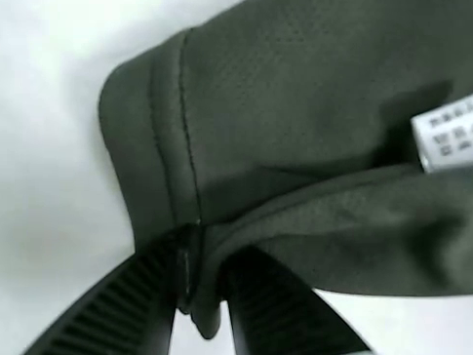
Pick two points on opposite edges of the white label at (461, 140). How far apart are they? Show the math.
Physical span ≈ 1.6 cm
Endpoints: (452, 102), (467, 165)
Apparent span = √((467 − 452)² + (165 − 102)²) = 65 px
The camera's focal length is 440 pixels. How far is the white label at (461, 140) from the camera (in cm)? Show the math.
Depth = focal length × physical span / apparent span = 440 × 1.6 / 65 = 10.8 cm
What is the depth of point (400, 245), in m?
0.12
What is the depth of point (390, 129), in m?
0.11
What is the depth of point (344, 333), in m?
0.09
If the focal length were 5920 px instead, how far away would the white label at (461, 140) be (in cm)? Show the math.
Depth = focal length × physical span / apparent span = 5920 × 1.6 / 65 = 145.7 cm
